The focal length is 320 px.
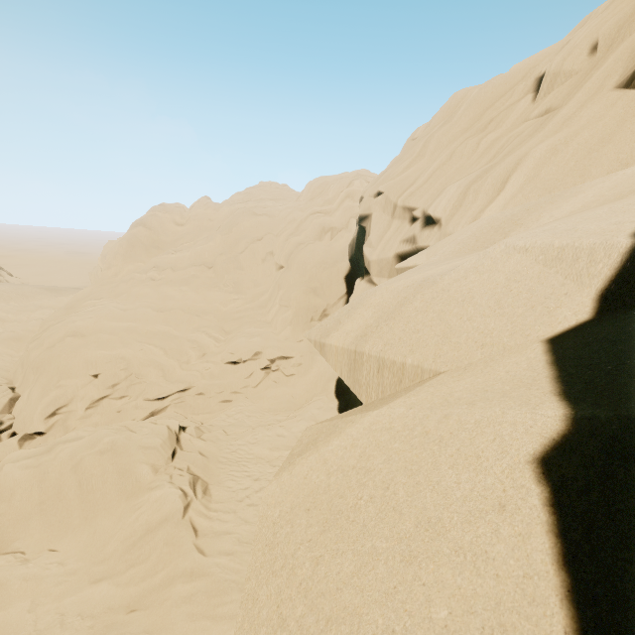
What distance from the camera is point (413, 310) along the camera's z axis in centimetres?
218

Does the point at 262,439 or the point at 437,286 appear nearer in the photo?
the point at 437,286

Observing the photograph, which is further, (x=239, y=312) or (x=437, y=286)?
(x=239, y=312)

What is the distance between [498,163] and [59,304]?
36.5 m

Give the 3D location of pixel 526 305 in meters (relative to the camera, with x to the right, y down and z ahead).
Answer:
(1.12, -0.07, 1.71)

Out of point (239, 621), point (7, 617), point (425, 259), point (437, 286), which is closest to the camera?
point (239, 621)

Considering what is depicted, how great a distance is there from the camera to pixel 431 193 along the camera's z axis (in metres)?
8.60

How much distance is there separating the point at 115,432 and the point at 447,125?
16698 millimetres

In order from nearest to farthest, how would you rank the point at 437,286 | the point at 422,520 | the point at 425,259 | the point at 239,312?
the point at 422,520, the point at 437,286, the point at 425,259, the point at 239,312

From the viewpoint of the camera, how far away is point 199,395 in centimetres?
1983

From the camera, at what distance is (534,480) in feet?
2.99

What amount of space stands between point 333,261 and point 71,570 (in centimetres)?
1851

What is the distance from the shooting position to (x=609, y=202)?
2.29 metres

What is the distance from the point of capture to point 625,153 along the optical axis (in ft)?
15.2

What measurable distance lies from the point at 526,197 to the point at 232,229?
853 inches

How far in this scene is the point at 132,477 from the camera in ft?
38.8

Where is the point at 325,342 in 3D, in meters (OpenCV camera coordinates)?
(0.07, 0.20, 2.56)

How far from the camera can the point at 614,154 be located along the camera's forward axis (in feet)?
15.5

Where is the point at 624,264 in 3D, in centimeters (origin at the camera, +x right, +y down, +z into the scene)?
(141, -24, 146)

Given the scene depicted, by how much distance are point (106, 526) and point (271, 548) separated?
14.2 m

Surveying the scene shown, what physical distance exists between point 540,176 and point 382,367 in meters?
5.58

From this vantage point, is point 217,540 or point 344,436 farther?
point 217,540

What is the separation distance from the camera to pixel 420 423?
133 centimetres
